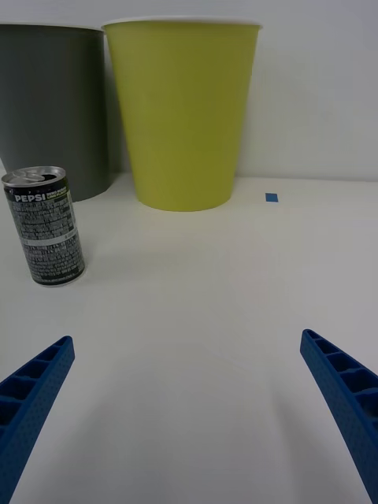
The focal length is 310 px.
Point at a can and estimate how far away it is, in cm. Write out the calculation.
Position in the image: (46, 226)
Edge pixels: (31, 167), (58, 284)
Size in pixels = sqrt((58 - 31)**2 + (284 - 167)**2) = 120 px
Real size ~ 11.2 cm
Distance from the camera = focal length * real size / size in pixels = 310 * 11.2 / 120 = 28.9 cm
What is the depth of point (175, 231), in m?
0.399
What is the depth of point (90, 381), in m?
0.210
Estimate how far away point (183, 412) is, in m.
0.191
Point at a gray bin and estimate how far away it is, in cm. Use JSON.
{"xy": [55, 101], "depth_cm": 40.2}
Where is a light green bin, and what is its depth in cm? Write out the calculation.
Position in the image: (182, 110)
Edge pixels: (174, 211), (181, 19)
Size in pixels = sqrt((181 - 174)**2 + (211 - 19)**2) = 192 px
Real size ~ 22.6 cm
Distance from the camera = focal length * real size / size in pixels = 310 * 22.6 / 192 = 36.5 cm
